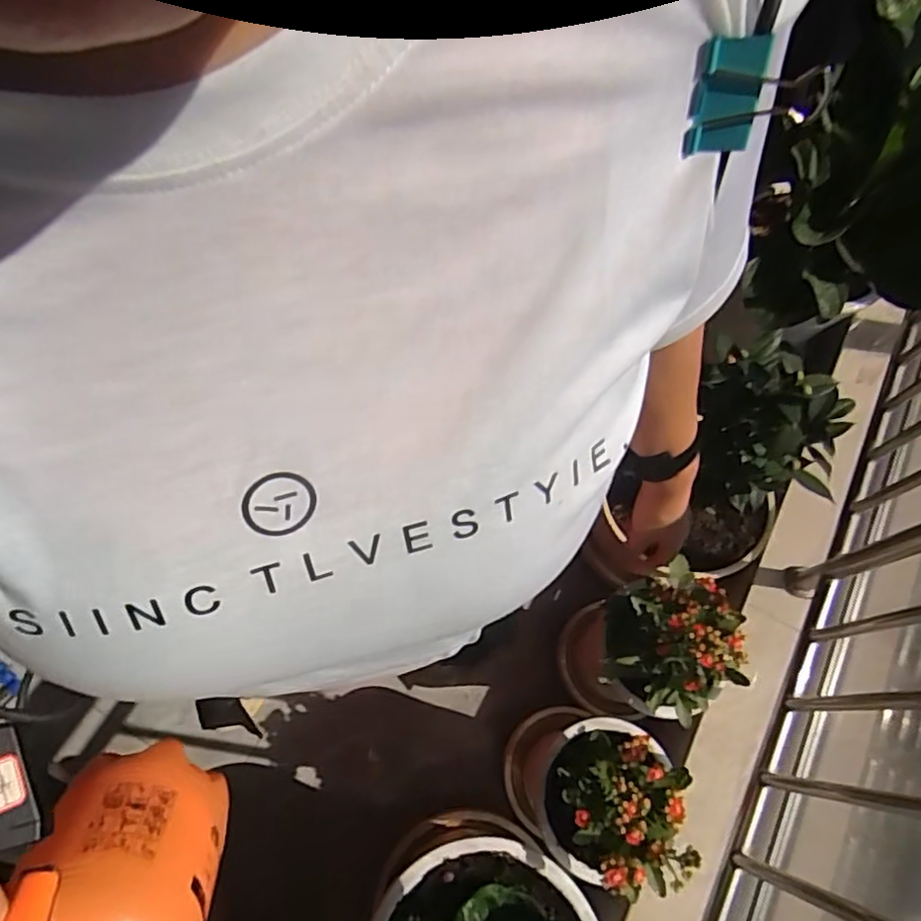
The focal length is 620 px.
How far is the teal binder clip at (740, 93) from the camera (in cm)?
19.8
